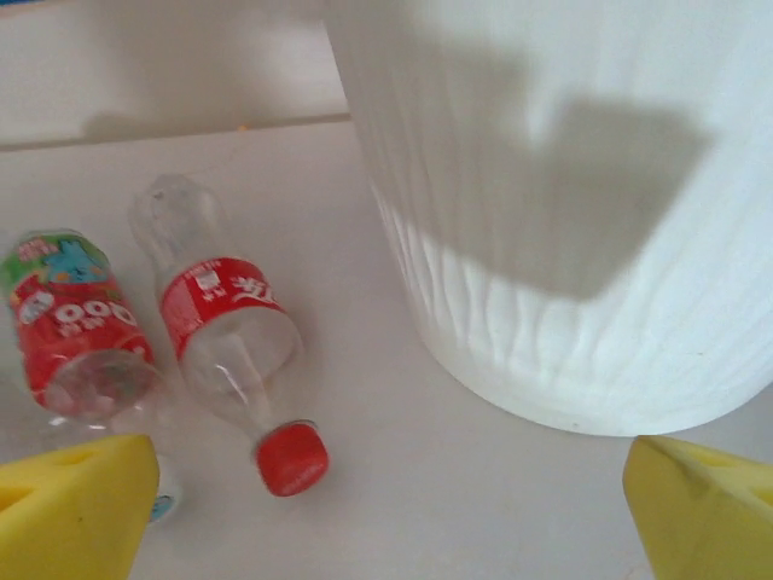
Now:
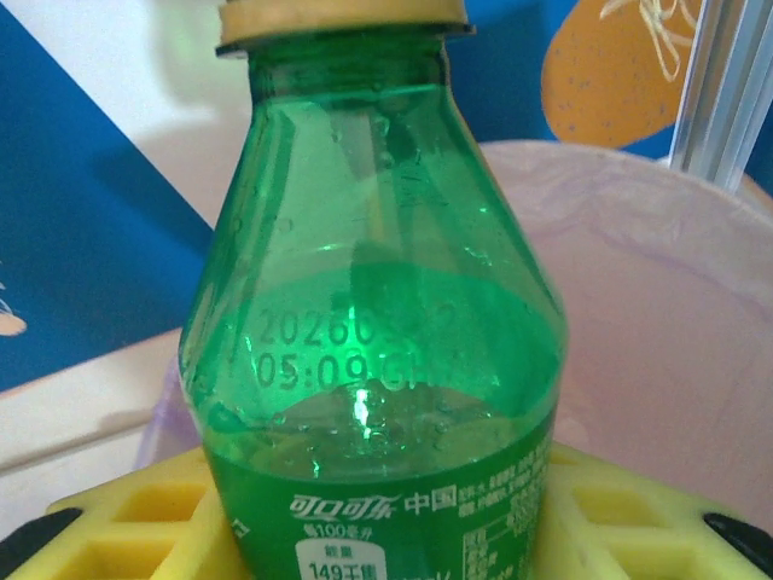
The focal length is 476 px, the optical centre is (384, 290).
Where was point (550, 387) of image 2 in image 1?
moved
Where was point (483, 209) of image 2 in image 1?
moved
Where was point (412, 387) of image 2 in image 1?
moved
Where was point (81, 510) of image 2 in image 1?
on the gripper
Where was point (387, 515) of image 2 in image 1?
moved
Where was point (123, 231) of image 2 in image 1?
out of view
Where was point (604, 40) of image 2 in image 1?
out of view
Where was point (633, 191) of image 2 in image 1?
out of view
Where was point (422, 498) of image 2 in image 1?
moved
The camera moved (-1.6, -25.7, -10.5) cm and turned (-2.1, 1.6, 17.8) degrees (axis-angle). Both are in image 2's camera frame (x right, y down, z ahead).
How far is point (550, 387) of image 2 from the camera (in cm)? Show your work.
Same point in image 1: it moved, so can't triangulate
Depth ≈ 6.1 cm
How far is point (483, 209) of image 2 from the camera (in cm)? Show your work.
Same point in image 1: it moved, so can't triangulate
Depth ≈ 6.3 cm
